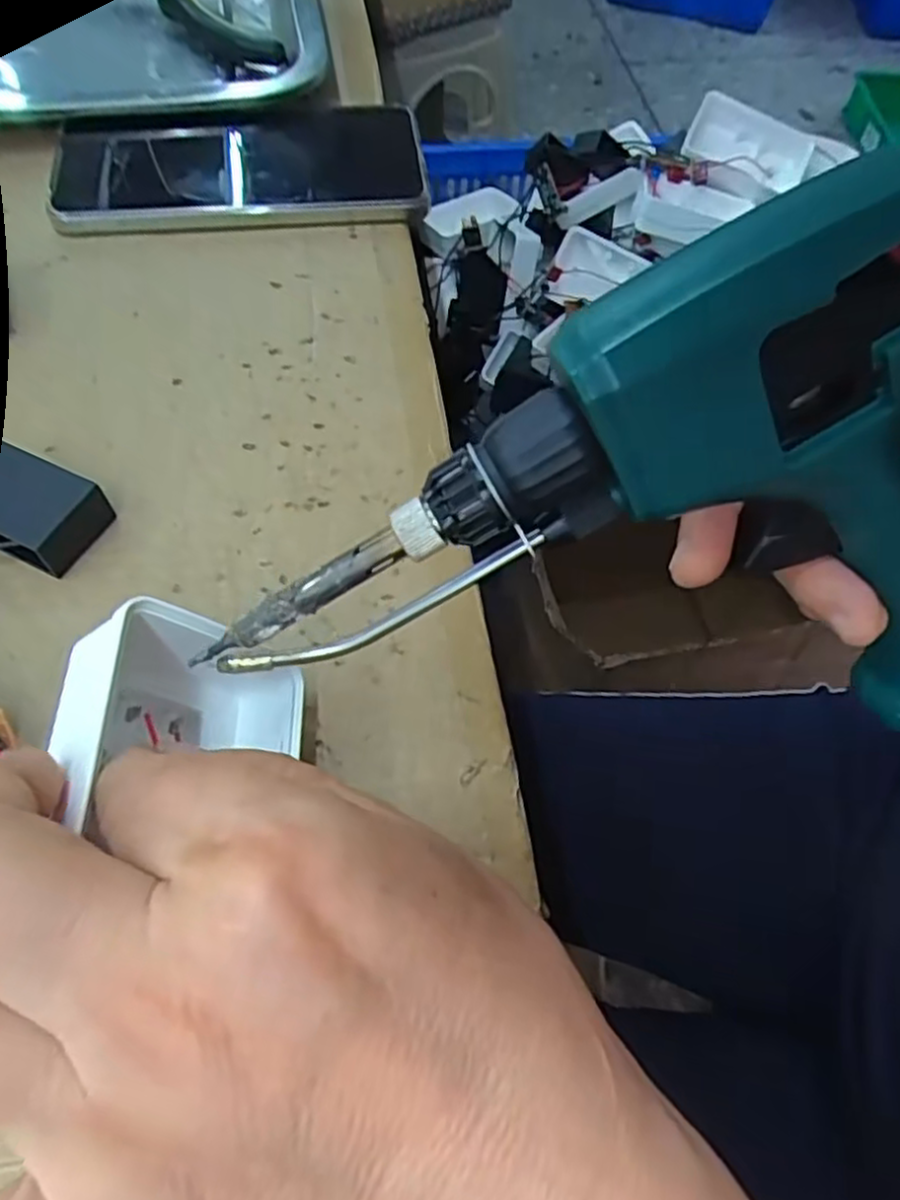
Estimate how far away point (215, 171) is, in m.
0.333
